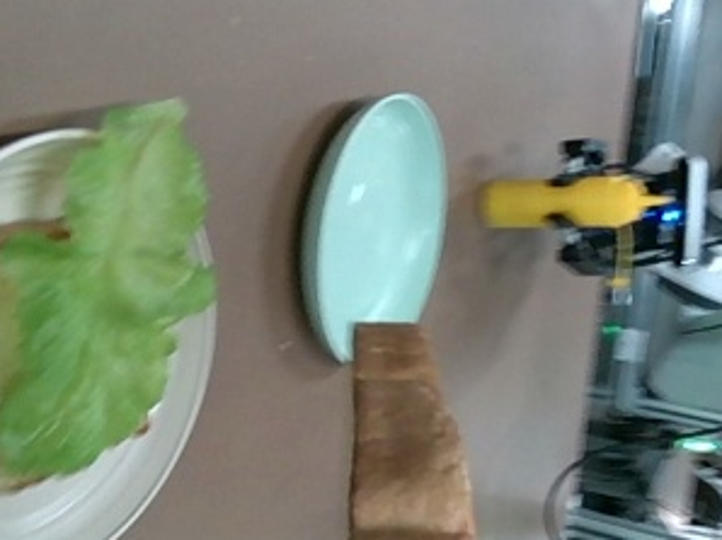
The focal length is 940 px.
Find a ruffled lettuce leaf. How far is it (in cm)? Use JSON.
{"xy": [105, 286], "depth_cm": 40.5}
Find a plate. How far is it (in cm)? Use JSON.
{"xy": [25, 538], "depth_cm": 42.9}
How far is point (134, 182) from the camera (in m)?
0.403
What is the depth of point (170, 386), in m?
0.502
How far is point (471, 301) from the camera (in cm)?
99.0
